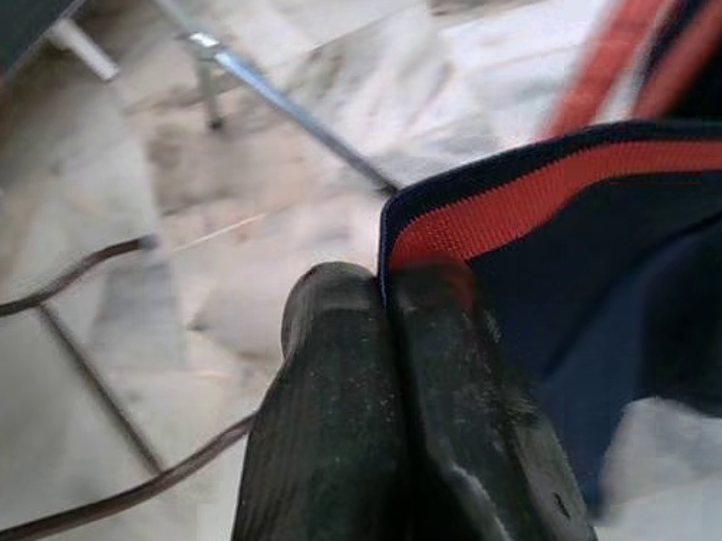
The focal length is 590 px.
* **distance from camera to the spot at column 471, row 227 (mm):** 92
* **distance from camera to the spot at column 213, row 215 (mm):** 1058
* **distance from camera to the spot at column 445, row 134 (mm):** 962
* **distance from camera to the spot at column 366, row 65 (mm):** 1081
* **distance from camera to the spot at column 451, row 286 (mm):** 76
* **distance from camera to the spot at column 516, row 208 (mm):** 94
